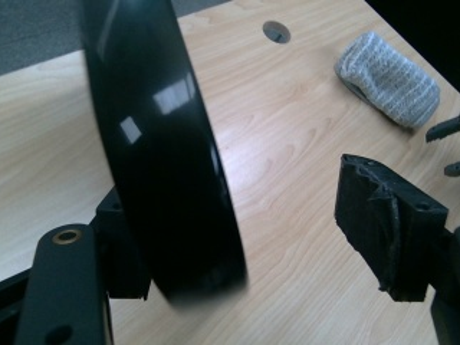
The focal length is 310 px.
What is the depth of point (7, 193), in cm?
29.4
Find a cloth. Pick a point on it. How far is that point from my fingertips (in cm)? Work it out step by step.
Where the fingertips would meet: at (250, 178), depth ~ 11.2 cm
Cloth: at (383, 76), depth ~ 45.3 cm
Ahead = object depth - fingertip depth = 45.3 - 11.2 = 34.1 cm
Right of the fingertips ~ 22.4 cm
Down from the fingertips ~ -14.2 cm
Total distance = sqrt(ahead**2 + right**2 + down**2) = sqrt(34.1**2 + 22.4**2 + (-14.2)**2) = 43.2 cm
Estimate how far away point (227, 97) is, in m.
0.415
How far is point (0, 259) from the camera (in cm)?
27.1
